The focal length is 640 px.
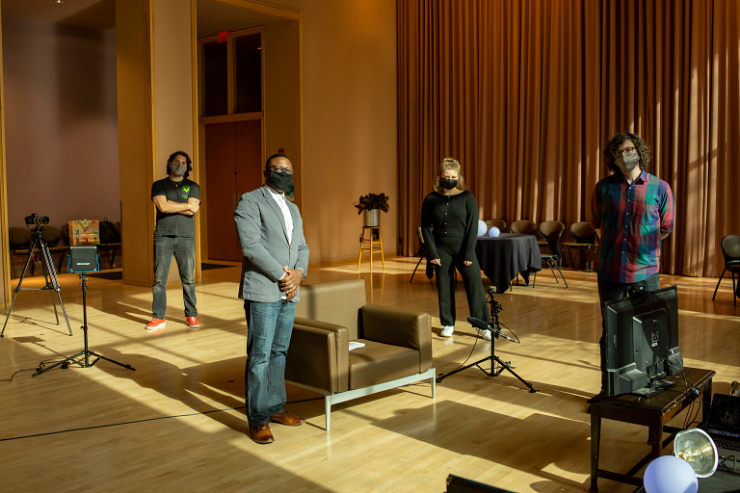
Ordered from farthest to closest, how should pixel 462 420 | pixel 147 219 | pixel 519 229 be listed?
pixel 519 229
pixel 147 219
pixel 462 420

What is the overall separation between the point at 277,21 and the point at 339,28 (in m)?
1.34

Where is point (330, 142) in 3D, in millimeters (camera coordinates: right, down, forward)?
(-777, -2031, 12492)

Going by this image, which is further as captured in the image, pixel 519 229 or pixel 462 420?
pixel 519 229

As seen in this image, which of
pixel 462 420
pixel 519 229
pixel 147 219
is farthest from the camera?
pixel 519 229

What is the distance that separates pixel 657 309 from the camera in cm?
303

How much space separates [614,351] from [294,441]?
6.03 ft

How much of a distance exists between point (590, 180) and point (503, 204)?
72.2 inches

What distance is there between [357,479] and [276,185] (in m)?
1.65

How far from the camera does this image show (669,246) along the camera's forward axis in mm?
10617

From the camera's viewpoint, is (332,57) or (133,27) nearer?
(133,27)

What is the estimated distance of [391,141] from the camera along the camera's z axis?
46.0ft

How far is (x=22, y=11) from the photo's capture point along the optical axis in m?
10.7

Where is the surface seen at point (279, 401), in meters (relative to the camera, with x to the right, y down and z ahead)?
(-0.54, 0.93, 3.88)

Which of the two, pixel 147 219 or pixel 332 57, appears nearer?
pixel 147 219

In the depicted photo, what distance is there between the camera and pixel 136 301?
8.36 metres

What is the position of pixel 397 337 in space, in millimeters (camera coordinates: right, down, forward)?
(187, 621, 4383)

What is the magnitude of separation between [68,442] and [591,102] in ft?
32.8

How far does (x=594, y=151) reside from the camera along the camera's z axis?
11.2 m

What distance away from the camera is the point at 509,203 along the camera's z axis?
40.7 feet

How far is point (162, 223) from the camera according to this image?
6629 mm

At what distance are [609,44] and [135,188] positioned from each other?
812 centimetres

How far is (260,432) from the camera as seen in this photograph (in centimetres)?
362
